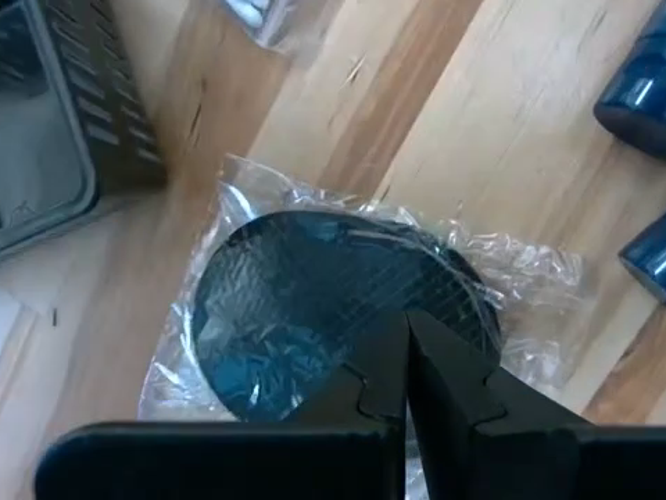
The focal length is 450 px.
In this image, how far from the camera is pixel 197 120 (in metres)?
0.156

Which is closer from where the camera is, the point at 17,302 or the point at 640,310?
the point at 640,310

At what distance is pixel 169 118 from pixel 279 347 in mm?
87

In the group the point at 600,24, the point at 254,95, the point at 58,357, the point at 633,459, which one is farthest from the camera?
the point at 58,357

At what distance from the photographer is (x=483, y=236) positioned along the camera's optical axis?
0.135m

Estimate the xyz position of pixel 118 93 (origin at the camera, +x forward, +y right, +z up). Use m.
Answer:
(0.142, -0.066, 0.048)

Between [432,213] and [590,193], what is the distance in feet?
0.151

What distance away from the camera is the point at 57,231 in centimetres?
11.4

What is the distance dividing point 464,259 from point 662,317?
5.9cm

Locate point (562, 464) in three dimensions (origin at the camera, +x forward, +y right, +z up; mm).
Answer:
(36, 19, -18)

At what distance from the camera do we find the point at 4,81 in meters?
0.173

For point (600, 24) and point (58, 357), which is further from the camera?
point (58, 357)

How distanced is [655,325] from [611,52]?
0.080 m

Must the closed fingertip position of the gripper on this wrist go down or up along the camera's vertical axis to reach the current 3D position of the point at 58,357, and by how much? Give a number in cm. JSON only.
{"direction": "down", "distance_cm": 2.1}

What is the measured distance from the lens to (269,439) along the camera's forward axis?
1.35 inches

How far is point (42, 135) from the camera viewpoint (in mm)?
170

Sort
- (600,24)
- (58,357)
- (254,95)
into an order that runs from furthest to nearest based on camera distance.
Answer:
1. (58,357)
2. (254,95)
3. (600,24)

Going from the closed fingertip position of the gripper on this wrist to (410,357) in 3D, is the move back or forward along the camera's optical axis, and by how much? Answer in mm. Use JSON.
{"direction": "back", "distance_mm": 24}

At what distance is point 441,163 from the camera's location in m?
0.137

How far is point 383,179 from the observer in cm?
14.1

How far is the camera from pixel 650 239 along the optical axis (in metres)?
0.106

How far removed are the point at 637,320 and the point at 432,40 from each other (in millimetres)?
103

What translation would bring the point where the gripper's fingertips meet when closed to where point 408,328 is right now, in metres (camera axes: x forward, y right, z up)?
(-0.019, -0.001, 0.004)

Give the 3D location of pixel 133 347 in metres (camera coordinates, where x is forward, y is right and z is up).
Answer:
(0.166, -0.072, -0.035)

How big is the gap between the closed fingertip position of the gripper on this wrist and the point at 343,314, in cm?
3.4
